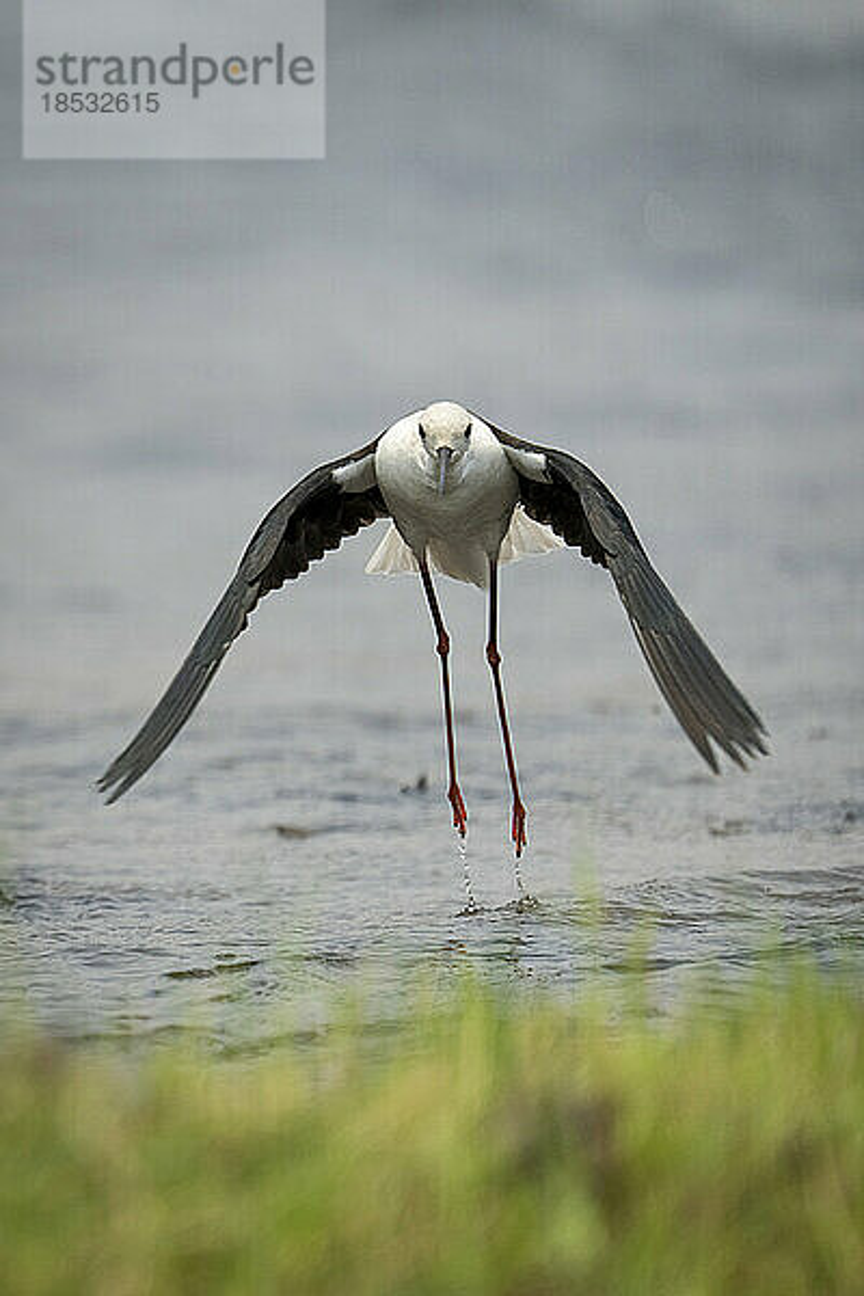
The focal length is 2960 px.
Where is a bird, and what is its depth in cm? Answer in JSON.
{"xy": [461, 536], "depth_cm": 227.2}
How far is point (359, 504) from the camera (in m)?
2.23
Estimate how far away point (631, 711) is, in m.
2.88
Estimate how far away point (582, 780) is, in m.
2.64
